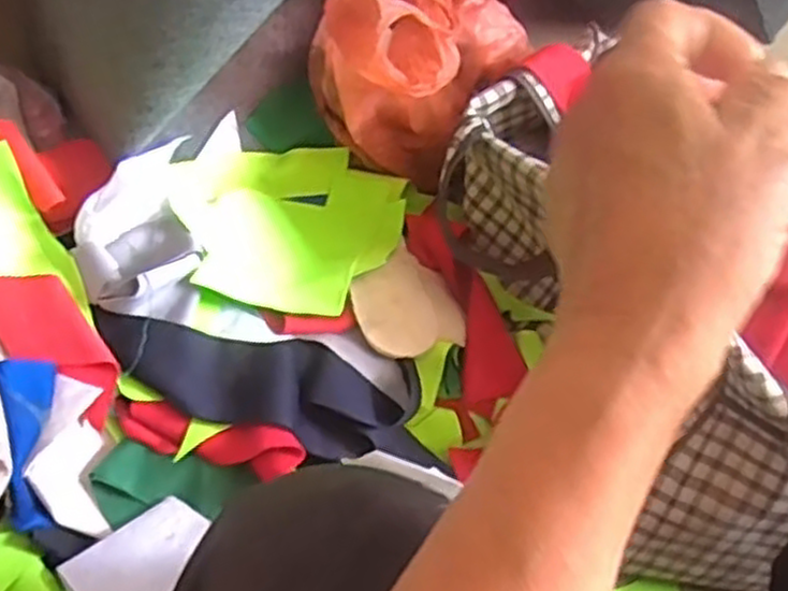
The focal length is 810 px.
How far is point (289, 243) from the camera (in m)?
0.657
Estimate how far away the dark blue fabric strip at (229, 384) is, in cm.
59.3
